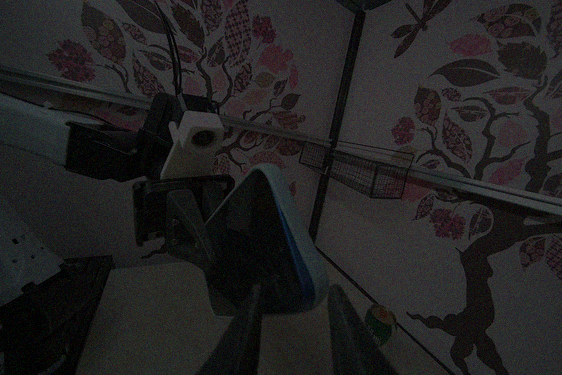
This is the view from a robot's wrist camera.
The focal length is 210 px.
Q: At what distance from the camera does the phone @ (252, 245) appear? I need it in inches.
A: 4.9 inches
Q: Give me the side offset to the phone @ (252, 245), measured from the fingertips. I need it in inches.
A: 0.9 inches left
